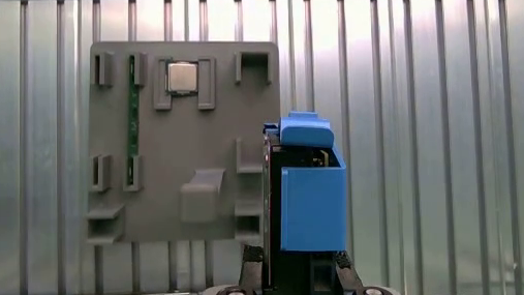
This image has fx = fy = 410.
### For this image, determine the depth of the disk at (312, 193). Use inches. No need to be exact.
5 inches or so.

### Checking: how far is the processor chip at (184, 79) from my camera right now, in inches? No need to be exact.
The depth is 17 inches.

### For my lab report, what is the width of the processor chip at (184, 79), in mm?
Around 32 millimeters across.

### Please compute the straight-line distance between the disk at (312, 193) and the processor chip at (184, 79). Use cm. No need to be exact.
Close to 34 centimeters.

